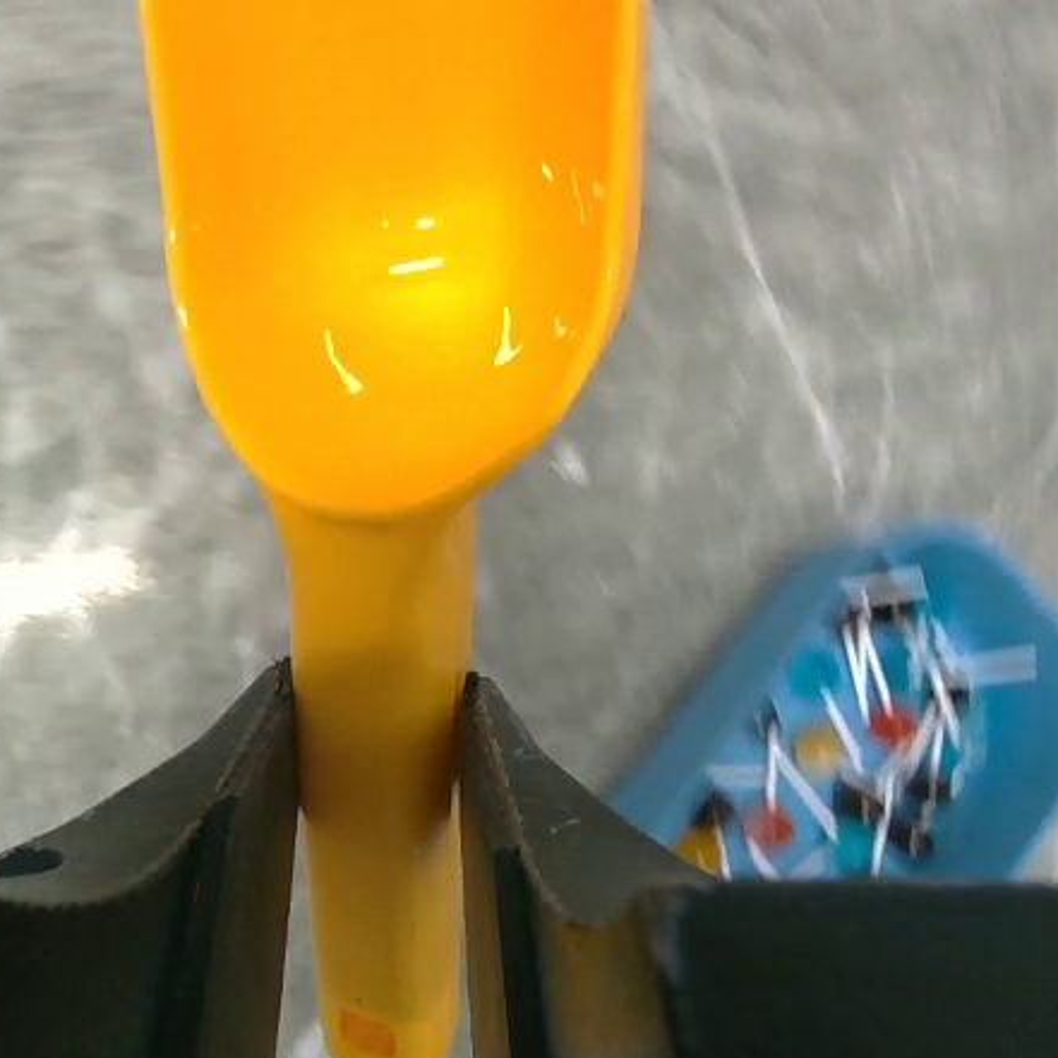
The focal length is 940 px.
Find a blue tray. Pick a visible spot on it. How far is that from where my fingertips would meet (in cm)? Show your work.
Where the fingertips would meet: pixel (386, 693), depth: about 14.9 cm
Blue tray: pixel (1016, 725), depth: about 30.1 cm
Forward = object depth - fingertip depth = 30.1 - 14.9 = 15.2 cm
Right of the fingertips: about 19.7 cm
Down from the fingertips: about 2.9 cm
Total distance = sqrt(forward^2 + right^2 + down^2) = sqrt(15.2^2 + 19.7^2 + 2.9^2) = 25.1 cm
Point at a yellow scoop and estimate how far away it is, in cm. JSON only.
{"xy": [397, 181], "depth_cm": 10.7}
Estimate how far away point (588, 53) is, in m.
0.099
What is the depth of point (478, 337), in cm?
11.1
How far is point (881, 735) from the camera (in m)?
0.301
